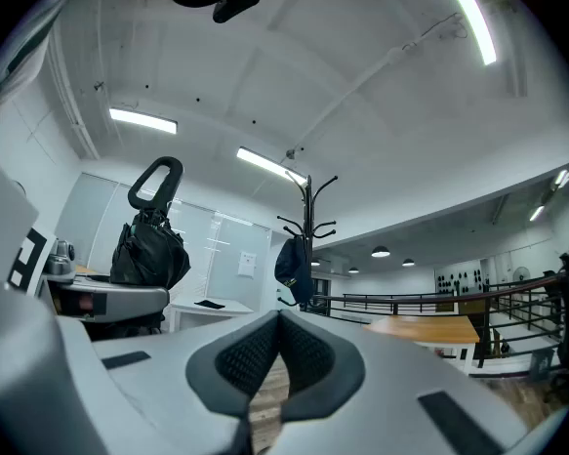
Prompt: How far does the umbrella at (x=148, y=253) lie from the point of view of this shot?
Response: The depth is 0.12 m.

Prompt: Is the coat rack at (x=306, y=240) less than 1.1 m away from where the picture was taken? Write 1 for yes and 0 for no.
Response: 1

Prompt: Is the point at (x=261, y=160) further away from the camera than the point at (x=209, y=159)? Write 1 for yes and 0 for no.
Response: 0

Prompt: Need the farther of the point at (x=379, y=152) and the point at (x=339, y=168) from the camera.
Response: The point at (x=339, y=168) sits farther back.

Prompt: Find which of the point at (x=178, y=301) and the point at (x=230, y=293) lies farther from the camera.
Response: That would be the point at (x=230, y=293).

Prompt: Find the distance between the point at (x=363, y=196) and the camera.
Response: Around 2.88 m.

